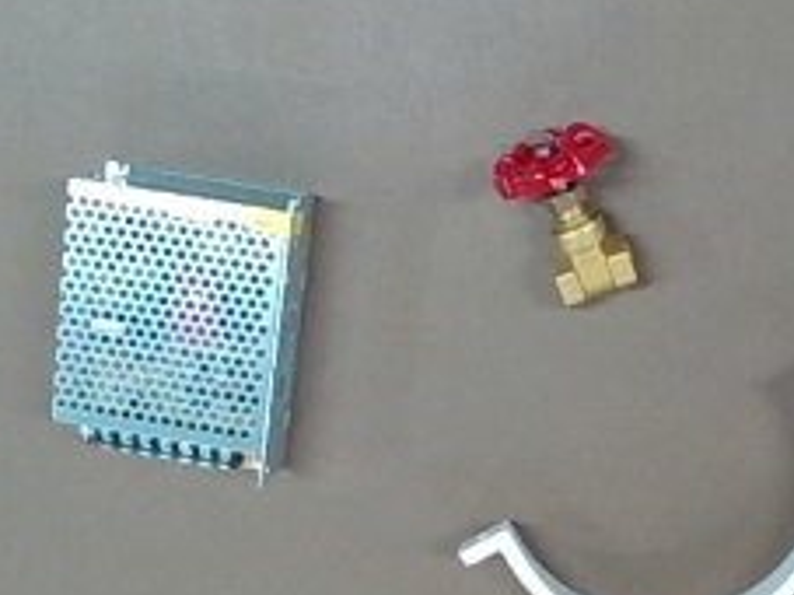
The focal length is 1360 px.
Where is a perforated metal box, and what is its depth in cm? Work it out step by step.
Pixel: (183, 264)
Opposite edges: (163, 456), (192, 178)
Size in the image = sqrt((192 - 163)^2 + (456 - 178)^2) = 280 px
Actual size: about 12.5 cm
Distance from the camera = focal length * actual size / size in the image = 1360 * 12.5 / 280 = 60.7 cm
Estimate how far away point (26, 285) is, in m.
0.632
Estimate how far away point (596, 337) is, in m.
0.617
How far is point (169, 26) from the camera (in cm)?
60.2
